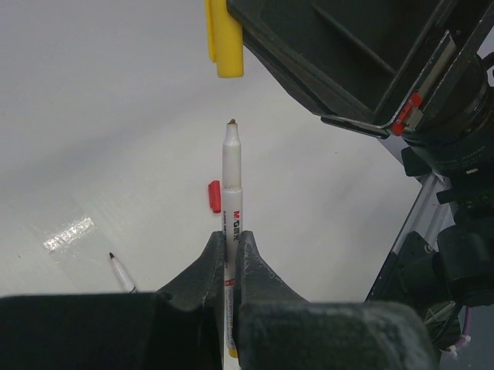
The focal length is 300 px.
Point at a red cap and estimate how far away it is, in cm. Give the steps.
Pixel: (214, 196)
Endpoints: (213, 180), (215, 213)
Apparent size = sqrt((215 - 213)^2 + (213 - 180)^2) = 33 px
True size: about 4.3 cm
Distance from the camera = focal length * true size / apparent size = 300 * 4.3 / 33 = 39.1 cm
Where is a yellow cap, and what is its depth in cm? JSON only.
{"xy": [224, 38], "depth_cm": 11.5}
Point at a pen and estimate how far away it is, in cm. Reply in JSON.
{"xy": [230, 185], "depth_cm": 12.8}
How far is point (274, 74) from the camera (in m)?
0.146
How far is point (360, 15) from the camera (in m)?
0.129
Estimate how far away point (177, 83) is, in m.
0.453
